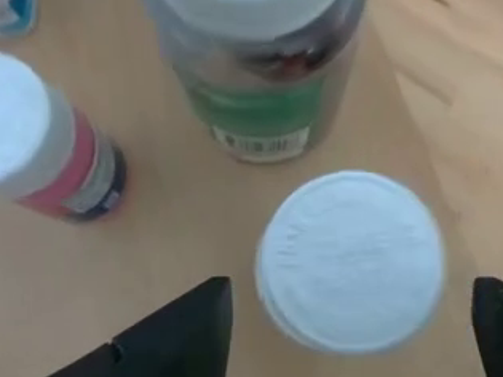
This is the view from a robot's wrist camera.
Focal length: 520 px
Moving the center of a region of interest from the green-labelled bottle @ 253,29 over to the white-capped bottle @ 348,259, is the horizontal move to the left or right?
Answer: Right
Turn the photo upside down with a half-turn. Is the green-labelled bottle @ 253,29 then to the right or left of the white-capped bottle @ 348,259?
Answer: Right
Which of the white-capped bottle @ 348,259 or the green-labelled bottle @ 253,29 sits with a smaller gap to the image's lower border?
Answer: The white-capped bottle
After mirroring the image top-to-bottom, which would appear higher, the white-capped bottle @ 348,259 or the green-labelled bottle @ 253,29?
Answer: The white-capped bottle
